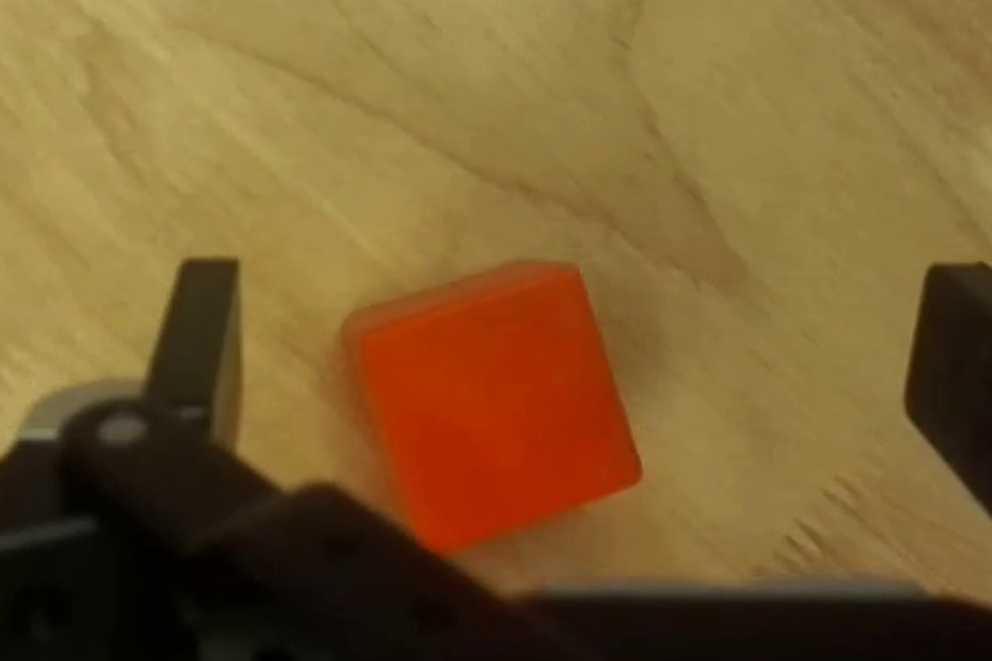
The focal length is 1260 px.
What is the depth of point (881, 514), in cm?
20.6
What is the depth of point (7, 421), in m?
0.196
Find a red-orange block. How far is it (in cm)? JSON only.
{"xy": [481, 354], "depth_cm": 17.3}
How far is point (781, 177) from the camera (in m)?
0.207
